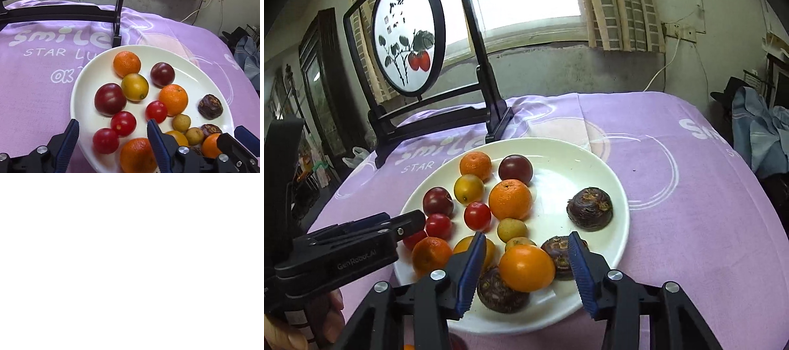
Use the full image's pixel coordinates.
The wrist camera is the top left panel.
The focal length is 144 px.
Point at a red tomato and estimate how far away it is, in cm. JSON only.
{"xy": [105, 141], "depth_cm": 13.3}
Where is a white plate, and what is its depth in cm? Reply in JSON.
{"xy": [189, 73], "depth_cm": 25.0}
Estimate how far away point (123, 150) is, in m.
0.129
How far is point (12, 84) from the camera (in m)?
0.192
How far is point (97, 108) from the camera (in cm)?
16.9
